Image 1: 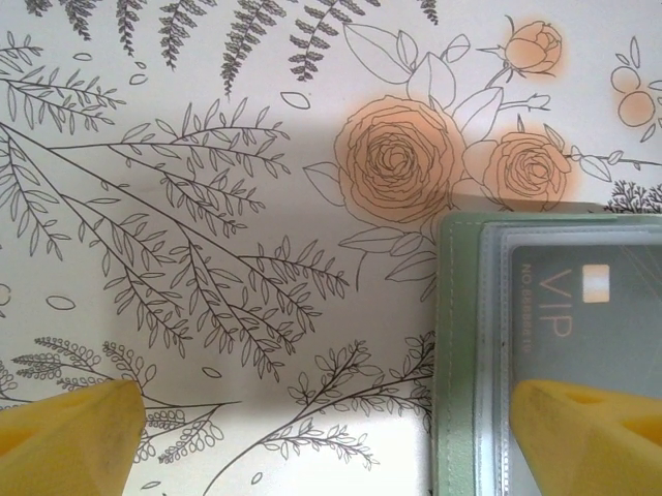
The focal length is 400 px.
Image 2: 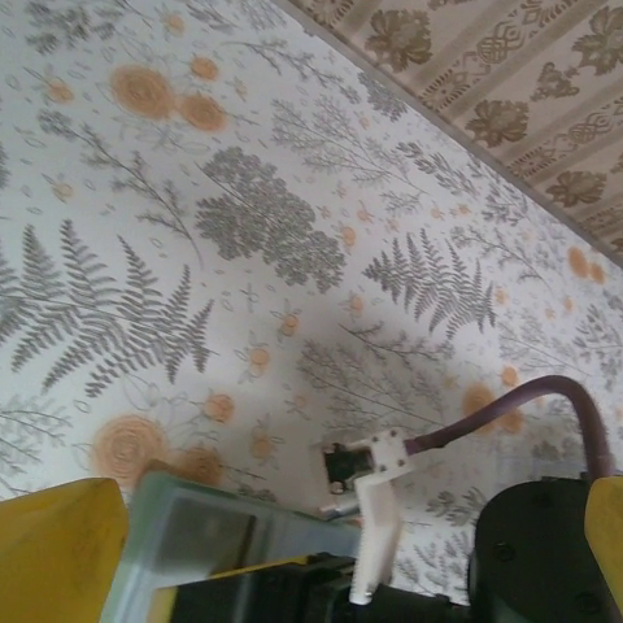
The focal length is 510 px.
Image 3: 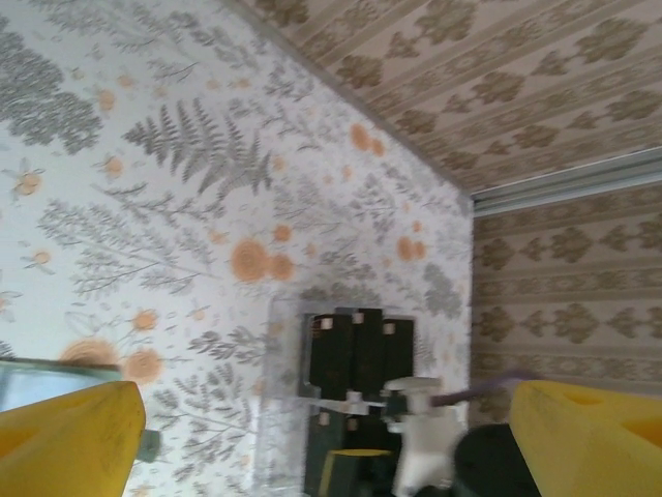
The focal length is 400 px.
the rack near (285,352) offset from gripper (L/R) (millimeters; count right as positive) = -57
